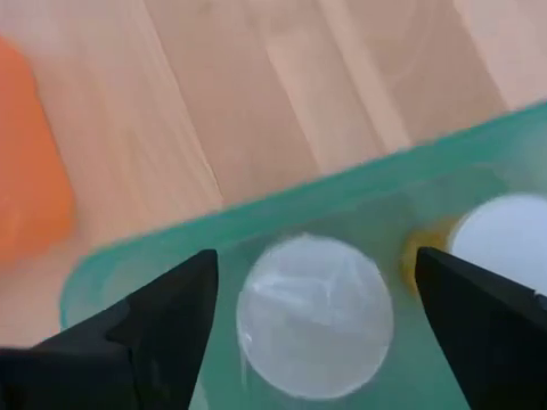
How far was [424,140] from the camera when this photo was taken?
6.70 inches

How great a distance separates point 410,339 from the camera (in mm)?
162

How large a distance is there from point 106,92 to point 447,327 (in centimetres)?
18.1

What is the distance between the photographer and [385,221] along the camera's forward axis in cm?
16.8

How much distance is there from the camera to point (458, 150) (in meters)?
0.168

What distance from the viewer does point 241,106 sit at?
0.180 m

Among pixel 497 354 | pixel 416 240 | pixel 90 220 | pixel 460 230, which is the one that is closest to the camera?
pixel 497 354

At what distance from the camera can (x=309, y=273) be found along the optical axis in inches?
4.03

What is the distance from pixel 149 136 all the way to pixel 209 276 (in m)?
0.110

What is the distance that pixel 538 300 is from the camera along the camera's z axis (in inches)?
2.77

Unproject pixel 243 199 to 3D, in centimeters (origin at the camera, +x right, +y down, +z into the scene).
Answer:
(-1.4, -0.2, 17.5)

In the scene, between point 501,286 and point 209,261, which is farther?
point 209,261

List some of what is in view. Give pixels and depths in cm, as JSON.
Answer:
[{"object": "white-topped medicine bottle", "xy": [315, 319], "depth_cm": 10.1}, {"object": "teal bin", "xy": [264, 207], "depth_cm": 17.3}]

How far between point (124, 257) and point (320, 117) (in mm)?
115

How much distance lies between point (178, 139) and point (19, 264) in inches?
3.88

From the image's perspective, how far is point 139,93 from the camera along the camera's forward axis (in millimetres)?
185

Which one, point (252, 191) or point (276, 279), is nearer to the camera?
point (276, 279)

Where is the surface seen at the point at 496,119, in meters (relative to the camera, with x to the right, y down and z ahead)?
(0.104, -0.040, 0.168)
